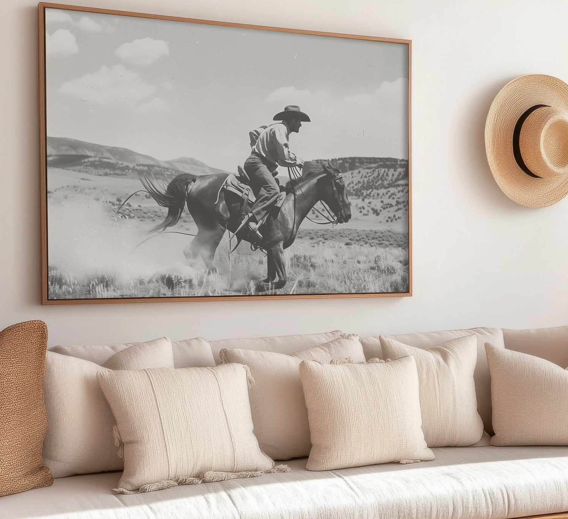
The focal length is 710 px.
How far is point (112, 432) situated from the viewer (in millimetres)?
2336

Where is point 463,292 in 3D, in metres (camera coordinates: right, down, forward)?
(0.84, 0.16, 3.36)

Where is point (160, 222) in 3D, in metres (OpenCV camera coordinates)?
(-0.50, -0.15, 2.87)

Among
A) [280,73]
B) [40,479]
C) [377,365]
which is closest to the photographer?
[40,479]

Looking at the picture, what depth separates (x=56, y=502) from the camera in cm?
200

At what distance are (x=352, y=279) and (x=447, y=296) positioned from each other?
1.66ft

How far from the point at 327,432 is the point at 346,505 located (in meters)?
0.33

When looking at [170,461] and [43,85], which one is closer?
[170,461]

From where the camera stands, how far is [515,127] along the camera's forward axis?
3.41 meters

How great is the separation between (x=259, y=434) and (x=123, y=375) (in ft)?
1.79

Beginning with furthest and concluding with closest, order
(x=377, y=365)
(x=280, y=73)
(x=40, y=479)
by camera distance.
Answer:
(x=280, y=73) > (x=377, y=365) > (x=40, y=479)

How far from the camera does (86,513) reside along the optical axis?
193 centimetres

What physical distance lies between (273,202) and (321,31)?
79 cm

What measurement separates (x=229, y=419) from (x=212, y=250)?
32.7 inches

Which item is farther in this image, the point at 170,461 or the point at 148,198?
the point at 148,198

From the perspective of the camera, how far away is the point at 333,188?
10.3 feet

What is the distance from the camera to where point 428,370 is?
2722 millimetres

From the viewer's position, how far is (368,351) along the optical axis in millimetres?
2907

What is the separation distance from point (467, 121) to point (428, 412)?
4.77ft

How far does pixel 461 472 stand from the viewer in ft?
7.72

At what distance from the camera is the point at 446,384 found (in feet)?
8.92

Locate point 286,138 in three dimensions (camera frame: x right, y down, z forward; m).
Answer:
(0.01, -0.52, 3.07)

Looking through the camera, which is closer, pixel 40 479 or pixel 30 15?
pixel 40 479
